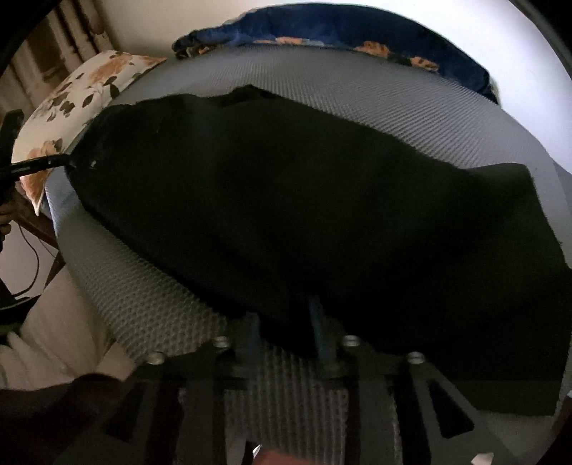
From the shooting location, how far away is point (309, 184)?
132 millimetres

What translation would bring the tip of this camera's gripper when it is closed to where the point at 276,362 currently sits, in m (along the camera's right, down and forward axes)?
(-0.006, 0.034, -0.013)

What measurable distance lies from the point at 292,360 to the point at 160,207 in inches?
5.16

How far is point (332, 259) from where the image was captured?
0.117 m

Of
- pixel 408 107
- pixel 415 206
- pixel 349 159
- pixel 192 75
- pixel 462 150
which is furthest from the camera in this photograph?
pixel 192 75

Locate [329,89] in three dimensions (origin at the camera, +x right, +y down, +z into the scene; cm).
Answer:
(5.9, -20.3, 23.8)

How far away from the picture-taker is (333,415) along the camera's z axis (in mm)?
97

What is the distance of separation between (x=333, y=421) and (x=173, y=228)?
0.155 metres

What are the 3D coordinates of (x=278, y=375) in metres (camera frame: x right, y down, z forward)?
(-0.004, 0.078, 0.112)

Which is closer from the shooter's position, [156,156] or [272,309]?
[272,309]

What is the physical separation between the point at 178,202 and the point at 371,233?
0.121 m

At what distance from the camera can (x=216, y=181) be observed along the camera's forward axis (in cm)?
13.6

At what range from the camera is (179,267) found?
0.425ft

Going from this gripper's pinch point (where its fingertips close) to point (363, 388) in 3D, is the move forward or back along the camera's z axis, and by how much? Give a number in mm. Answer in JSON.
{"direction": "back", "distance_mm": 78}

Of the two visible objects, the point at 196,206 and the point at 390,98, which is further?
the point at 390,98

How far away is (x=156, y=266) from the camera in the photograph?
0.150m

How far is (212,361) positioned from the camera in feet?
0.214

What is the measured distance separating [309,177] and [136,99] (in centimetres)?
52.2

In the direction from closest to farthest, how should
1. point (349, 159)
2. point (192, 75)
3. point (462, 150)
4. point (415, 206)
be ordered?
point (415, 206) → point (349, 159) → point (462, 150) → point (192, 75)

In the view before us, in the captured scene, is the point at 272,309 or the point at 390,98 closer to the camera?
the point at 272,309

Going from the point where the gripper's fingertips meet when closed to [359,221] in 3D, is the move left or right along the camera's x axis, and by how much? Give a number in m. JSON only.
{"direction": "right", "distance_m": 0.041}

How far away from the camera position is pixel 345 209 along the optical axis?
0.123m

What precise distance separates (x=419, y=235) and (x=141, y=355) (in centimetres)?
20.2

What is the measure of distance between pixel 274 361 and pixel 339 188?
0.361ft

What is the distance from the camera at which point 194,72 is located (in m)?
0.346

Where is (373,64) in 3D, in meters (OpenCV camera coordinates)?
(0.157, -0.314, 0.272)

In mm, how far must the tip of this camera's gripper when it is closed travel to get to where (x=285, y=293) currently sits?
15
